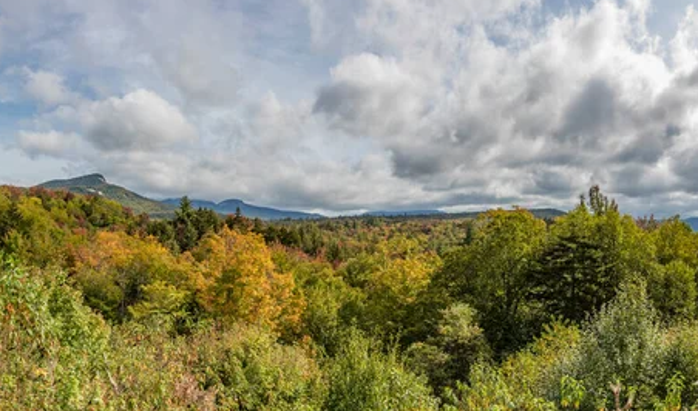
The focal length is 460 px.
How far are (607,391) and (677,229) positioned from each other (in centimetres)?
3033

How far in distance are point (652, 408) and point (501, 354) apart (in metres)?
18.2

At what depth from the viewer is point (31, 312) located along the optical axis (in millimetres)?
12021

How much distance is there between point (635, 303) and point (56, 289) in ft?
59.2

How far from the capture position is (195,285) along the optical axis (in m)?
32.7

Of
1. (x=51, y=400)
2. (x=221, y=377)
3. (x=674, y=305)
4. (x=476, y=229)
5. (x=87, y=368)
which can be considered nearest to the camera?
(x=51, y=400)

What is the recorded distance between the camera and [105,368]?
10.8m

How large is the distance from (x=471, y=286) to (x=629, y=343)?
19.8m

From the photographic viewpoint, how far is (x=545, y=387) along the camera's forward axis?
44.9 ft

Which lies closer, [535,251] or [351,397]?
[351,397]

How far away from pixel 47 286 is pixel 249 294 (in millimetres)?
12924

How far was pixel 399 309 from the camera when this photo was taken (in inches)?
1335

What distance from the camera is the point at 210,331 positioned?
18906 mm

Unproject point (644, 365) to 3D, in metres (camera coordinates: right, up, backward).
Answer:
(7.74, -4.21, -12.28)

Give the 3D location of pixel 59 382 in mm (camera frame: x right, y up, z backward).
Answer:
(-5439, -3328, -8295)

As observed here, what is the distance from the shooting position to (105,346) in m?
13.5

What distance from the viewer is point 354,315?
34.9 metres

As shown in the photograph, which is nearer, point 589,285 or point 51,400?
point 51,400

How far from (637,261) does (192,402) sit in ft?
99.9

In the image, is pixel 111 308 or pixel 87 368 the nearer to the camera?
pixel 87 368

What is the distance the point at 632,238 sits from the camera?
31058 mm

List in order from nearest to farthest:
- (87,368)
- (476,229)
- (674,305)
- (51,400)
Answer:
(51,400), (87,368), (674,305), (476,229)

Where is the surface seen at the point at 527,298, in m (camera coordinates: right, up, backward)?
(12.53, -6.65, -32.85)
